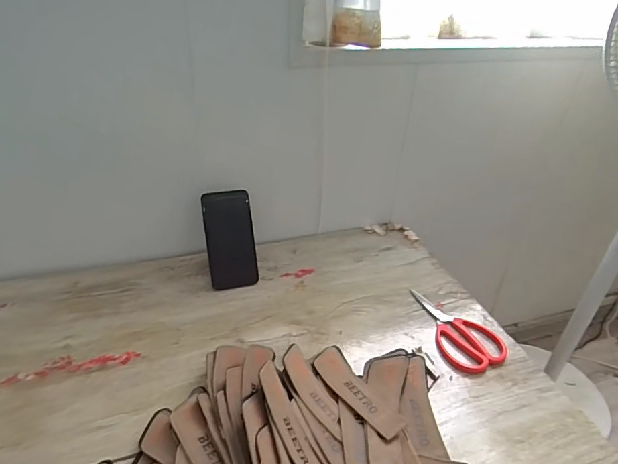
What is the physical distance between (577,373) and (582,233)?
41.9 centimetres

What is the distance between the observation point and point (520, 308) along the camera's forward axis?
4.351 feet

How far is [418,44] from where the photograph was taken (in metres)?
0.834

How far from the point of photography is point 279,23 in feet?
2.191

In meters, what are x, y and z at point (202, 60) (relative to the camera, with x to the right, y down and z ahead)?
(-0.167, -0.269, 0.657)

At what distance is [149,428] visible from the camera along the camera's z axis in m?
0.497

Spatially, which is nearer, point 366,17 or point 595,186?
point 366,17

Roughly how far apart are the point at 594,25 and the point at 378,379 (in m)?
0.948

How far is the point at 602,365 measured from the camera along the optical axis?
1283mm

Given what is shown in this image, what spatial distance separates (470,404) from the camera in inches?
22.33

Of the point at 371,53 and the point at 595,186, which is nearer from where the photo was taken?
the point at 371,53

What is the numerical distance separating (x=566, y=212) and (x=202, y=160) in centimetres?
105.7

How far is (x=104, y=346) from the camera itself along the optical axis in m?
0.622

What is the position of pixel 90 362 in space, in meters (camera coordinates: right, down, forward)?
(-0.309, 0.184, 0.593)

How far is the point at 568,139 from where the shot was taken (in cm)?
104.0

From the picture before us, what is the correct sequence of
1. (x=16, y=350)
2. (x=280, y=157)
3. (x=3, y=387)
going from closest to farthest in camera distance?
(x=3, y=387) < (x=16, y=350) < (x=280, y=157)

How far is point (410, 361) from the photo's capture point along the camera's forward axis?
0.593 meters

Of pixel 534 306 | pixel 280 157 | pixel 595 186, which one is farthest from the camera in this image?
pixel 534 306

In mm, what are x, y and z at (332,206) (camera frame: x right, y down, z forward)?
(51, -53, 893)

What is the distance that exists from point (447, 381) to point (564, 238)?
2.953 feet

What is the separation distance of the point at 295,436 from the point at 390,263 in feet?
1.420

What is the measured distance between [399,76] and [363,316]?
463mm

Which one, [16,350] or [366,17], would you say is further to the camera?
[366,17]
